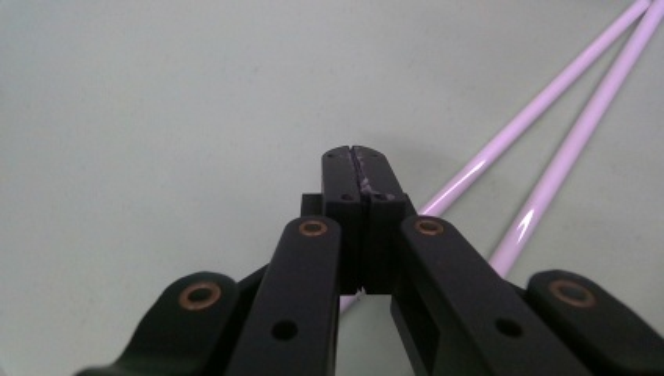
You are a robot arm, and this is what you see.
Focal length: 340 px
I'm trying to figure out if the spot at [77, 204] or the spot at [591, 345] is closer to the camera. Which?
The spot at [591, 345] sits closer.
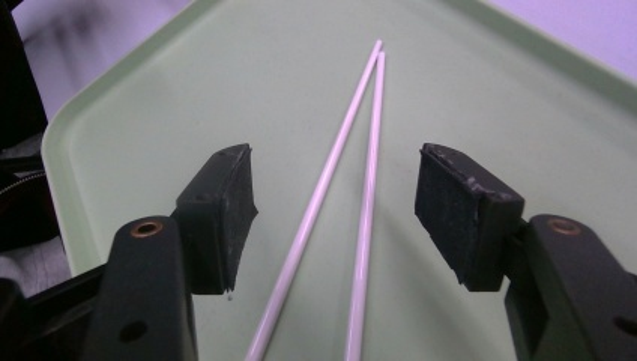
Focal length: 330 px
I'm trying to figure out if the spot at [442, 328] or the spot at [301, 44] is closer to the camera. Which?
The spot at [442, 328] sits closer.
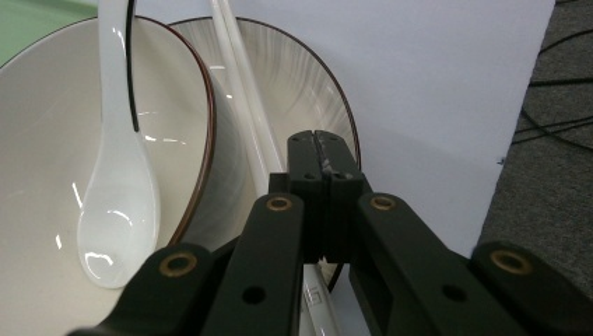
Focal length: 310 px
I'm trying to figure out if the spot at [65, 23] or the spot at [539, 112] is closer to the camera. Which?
The spot at [65, 23] sits closer.
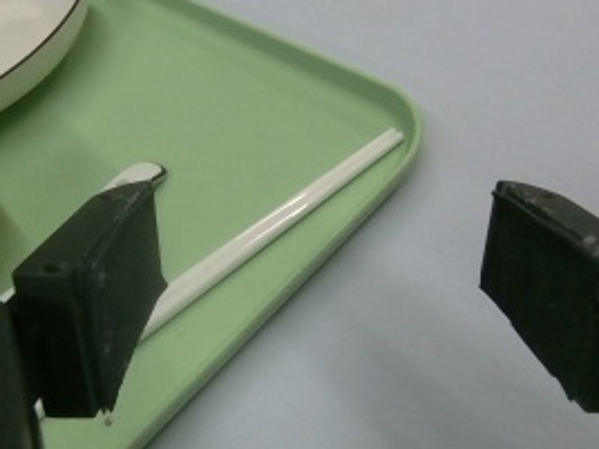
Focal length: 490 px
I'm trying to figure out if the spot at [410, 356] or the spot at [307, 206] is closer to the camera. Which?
The spot at [410, 356] sits closer.
